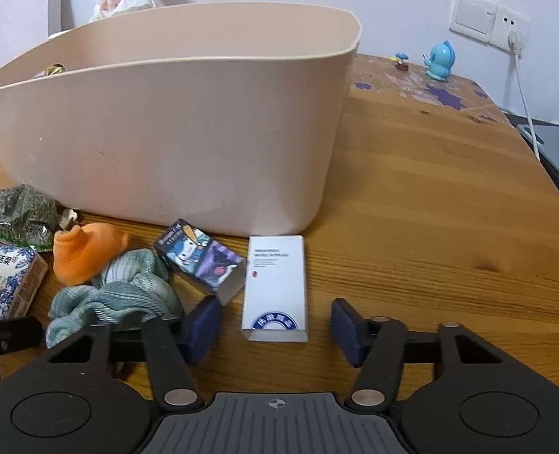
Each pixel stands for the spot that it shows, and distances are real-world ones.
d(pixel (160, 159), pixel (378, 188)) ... 0.167 m
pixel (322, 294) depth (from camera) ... 0.176 m
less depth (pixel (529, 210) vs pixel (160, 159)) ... Pixel (160, 159)
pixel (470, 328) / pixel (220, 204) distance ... 0.164 m
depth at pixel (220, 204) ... 0.168 m
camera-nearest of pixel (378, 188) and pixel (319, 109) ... Pixel (319, 109)
